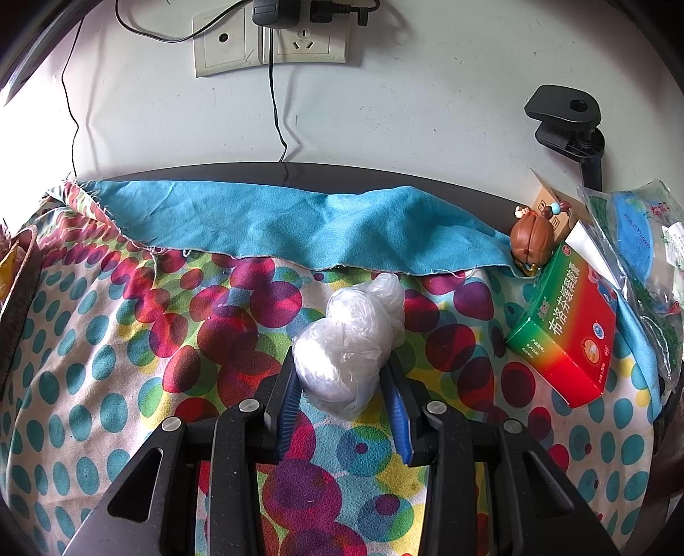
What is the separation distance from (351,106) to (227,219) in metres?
0.169

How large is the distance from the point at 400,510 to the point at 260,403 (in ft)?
0.256

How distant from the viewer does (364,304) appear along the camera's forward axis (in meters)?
0.106

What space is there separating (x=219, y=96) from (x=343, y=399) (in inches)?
12.56

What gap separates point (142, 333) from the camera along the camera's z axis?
12.9 centimetres

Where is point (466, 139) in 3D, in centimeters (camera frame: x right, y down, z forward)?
(13.6, -16.4, 22.7)

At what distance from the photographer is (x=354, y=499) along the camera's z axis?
87mm

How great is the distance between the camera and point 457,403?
108 mm

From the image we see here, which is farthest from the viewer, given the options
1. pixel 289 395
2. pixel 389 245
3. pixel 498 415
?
pixel 389 245

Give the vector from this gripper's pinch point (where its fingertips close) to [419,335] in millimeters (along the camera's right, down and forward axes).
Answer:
(42, -12, 9)

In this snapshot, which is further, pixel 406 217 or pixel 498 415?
pixel 406 217

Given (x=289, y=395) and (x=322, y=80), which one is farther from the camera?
(x=322, y=80)

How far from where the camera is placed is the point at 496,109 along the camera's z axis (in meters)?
0.190

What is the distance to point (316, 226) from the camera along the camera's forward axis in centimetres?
19.4

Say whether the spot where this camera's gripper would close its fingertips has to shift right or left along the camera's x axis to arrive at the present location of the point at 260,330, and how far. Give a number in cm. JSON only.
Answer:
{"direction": "left", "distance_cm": 4.4}

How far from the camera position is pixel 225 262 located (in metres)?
0.170

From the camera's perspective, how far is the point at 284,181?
24.9 cm

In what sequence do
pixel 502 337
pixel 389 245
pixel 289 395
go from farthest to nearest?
pixel 389 245 > pixel 502 337 > pixel 289 395

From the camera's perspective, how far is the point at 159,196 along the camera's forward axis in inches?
8.72

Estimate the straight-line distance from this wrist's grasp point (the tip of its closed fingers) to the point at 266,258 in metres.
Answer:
0.086

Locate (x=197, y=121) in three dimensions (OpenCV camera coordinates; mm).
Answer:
(-175, -207, 238)

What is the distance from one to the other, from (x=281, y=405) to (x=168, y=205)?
24.1cm

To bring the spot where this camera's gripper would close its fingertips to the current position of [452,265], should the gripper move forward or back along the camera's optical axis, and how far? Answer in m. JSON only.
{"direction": "forward", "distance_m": 0.035}

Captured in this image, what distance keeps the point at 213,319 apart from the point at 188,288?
3.8 cm

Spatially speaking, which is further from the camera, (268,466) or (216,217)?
(216,217)

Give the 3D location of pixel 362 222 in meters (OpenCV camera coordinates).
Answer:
(0.015, -0.046, 0.171)

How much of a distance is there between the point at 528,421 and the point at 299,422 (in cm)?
12.4
